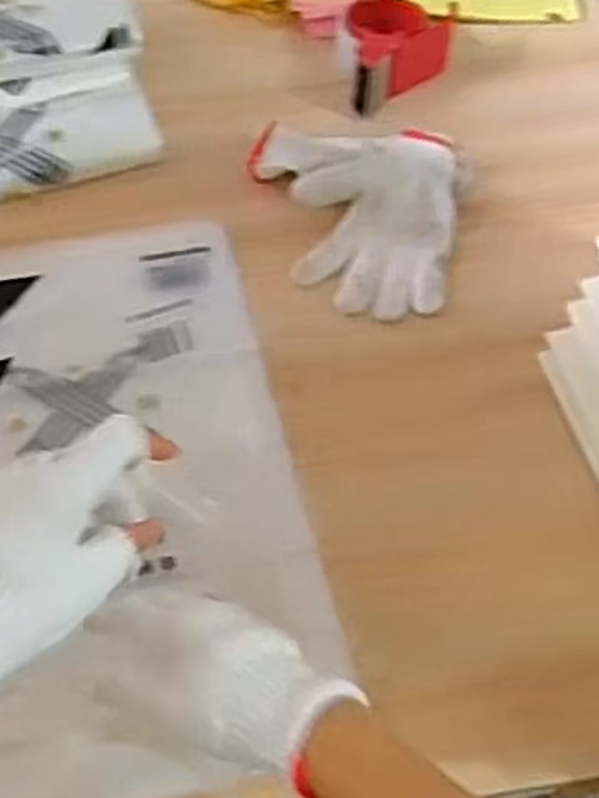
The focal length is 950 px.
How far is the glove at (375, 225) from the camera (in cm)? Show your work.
Opposite edges: (251, 172), (464, 172)
True size ≈ 19.0 cm
Size in pixels = 464 - 251 = 213 px
Depth = focal length * true size / size in pixels = 950 * 19.0 / 213 = 84.7 cm
